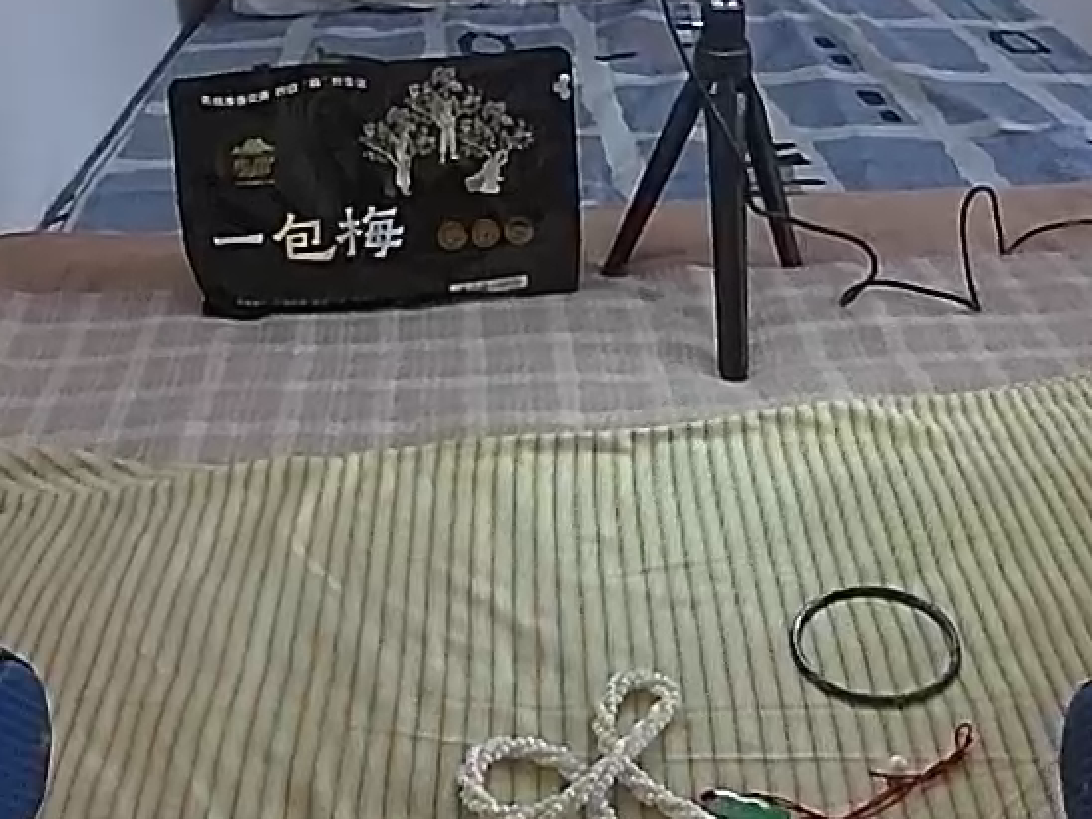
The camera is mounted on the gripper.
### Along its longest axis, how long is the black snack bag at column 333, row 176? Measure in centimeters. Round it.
approx. 23 cm

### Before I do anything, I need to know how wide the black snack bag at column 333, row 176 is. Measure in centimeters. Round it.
approx. 14 cm

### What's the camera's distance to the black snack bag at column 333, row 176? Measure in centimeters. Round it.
approx. 70 cm

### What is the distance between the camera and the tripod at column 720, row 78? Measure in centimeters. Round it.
approx. 66 cm

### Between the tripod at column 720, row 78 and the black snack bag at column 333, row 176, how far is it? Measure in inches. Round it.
approx. 9 in

